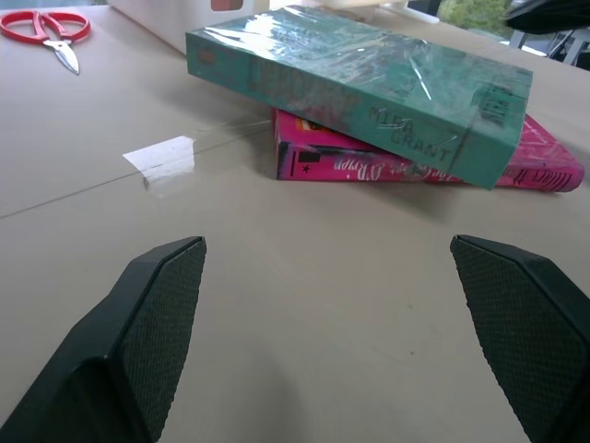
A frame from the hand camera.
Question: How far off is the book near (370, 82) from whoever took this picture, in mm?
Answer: 229mm from the camera.

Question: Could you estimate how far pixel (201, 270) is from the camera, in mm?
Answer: Depth: 99mm.

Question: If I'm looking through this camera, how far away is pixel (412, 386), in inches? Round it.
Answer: Depth: 6in.

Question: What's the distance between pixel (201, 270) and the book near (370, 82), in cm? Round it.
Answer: I get 18cm.

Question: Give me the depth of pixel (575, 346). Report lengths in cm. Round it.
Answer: Maybe 6cm.

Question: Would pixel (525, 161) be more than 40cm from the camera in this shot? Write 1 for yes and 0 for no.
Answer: 0

